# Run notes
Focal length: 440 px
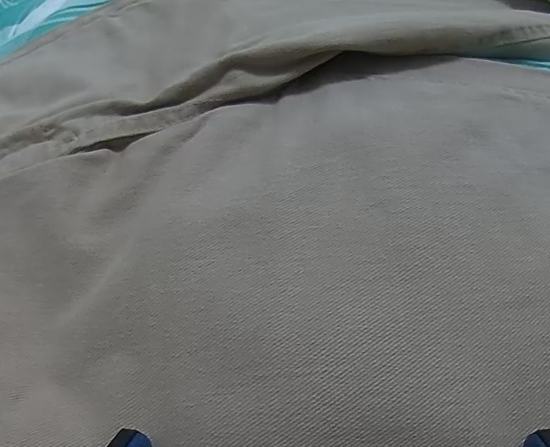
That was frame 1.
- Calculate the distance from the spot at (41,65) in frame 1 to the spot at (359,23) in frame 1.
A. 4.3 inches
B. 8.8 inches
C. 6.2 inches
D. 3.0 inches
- B
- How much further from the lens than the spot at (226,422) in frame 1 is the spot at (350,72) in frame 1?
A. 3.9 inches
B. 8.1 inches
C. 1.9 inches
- A
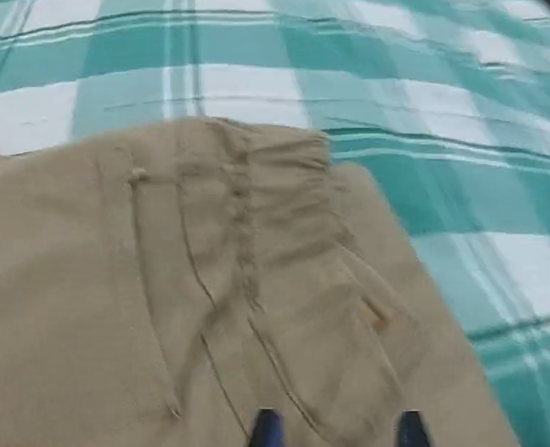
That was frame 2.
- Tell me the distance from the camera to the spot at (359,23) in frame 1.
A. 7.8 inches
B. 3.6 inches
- A
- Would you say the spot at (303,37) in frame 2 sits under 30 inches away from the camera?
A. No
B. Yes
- B
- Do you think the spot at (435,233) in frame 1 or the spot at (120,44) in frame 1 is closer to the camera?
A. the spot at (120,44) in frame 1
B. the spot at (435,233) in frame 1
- B
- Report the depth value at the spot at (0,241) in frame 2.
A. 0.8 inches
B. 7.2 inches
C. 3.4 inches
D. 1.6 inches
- B
